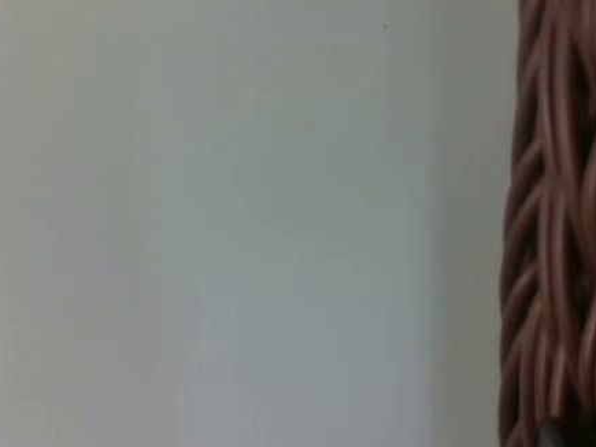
**Estimate the distance that separates the spot at pixel <80, 300> and the spot at pixel <450, 91>. Give it in cm.**
About 14.1 centimeters

**Estimate the distance that separates the spot at pixel <81, 398> and the spot at pixel <478, 346>. Give it in cm.**
About 14.4 centimeters

**Estimate the distance that separates the spot at pixel <448, 135> and the spot at pixel <332, 214>. Give it in cm.**
About 5.1 centimeters

**Taking the spot at pixel <162, 77> as the reference, how far behind it is the spot at pixel <478, 346> in depth? Give it in cm.**
About 6.1 centimeters

**Which is closest to the camera between the spot at pixel <80, 300> and the spot at pixel <448, 135>?**
The spot at pixel <80, 300>

**Work out how far the spot at pixel <450, 91> is from the camera's viewpoint. Give it in cm.**
About 28.9 centimeters

